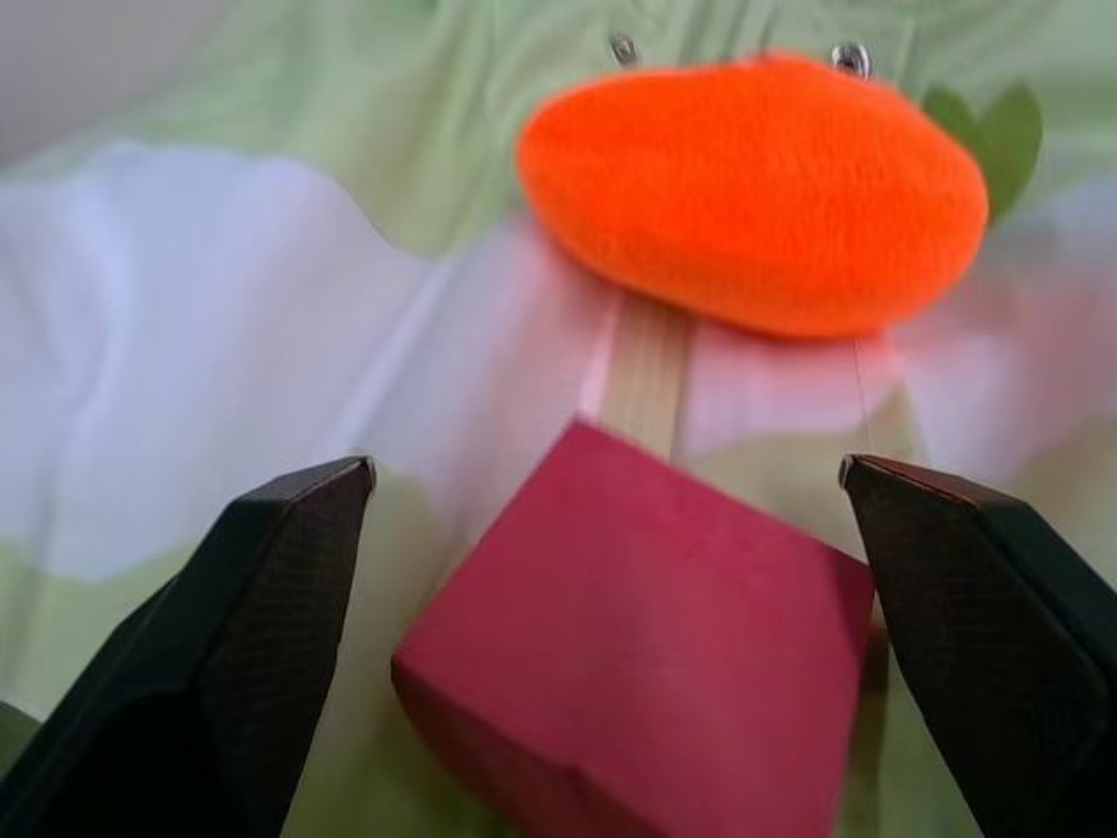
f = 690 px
Input: If the photo is trimmed a little at a time from the bottom, which of the red block near (637,659) or the orange toy near (774,192) gets cut off first?
Output: the red block
Input: Would a student be correct in claiming the camera is closer to the red block near (637,659) than to the orange toy near (774,192)?
Output: yes
